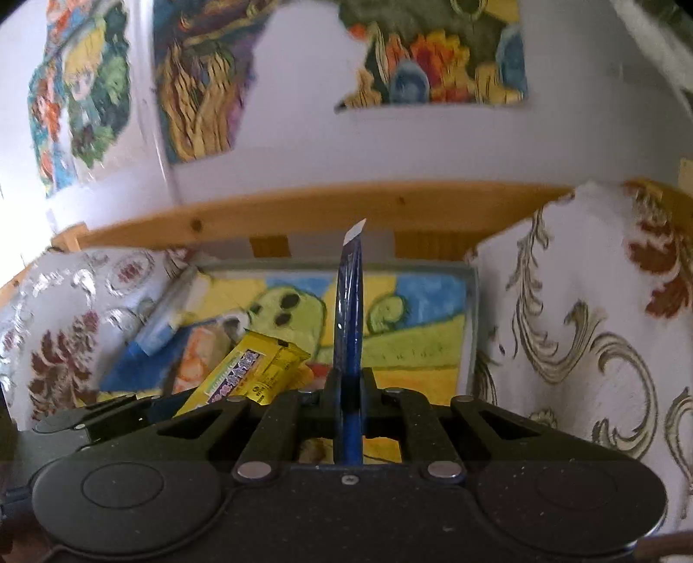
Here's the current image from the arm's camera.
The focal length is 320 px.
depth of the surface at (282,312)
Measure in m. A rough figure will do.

About 0.33 m from the camera.

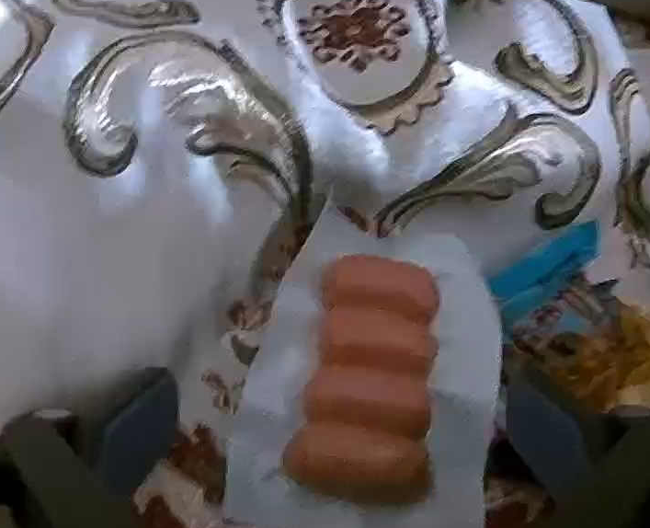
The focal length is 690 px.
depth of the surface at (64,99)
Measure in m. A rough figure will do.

About 0.16 m from the camera.

